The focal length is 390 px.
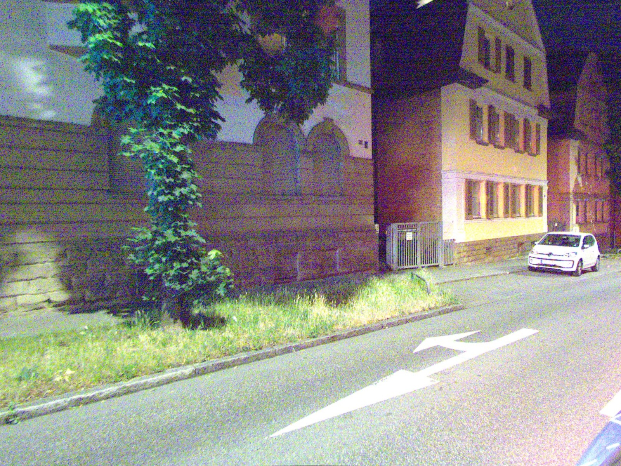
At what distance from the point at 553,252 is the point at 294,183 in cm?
1001

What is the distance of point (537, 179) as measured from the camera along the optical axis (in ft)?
63.6

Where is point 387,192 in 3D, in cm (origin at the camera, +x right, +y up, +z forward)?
(342, 172, 1714)

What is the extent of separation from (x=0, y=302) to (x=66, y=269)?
0.96 m

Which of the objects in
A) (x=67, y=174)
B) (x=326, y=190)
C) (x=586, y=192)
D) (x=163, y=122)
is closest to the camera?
(x=163, y=122)

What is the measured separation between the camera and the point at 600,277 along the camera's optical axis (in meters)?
12.4

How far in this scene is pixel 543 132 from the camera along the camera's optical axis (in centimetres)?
1979

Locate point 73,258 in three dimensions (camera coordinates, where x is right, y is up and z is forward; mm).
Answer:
(-3991, -402, 6520)

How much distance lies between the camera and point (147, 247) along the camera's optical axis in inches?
192

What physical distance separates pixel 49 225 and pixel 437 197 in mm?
12950

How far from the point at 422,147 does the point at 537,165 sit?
25.9 feet

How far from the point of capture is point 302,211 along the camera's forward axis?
9765 millimetres

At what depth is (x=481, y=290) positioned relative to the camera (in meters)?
9.52

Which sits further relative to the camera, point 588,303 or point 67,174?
point 588,303

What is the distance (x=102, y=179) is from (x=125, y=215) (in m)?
0.71

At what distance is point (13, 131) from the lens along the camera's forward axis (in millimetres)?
6008

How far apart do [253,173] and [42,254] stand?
428 cm

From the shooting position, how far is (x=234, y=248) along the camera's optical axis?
8.47 m

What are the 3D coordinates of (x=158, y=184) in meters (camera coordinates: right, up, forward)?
(-1.81, 0.56, 4.59)

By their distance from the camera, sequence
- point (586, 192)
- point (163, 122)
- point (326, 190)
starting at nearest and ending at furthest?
point (163, 122) < point (326, 190) < point (586, 192)

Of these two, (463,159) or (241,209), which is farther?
(463,159)

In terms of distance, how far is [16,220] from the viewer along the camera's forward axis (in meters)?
6.07
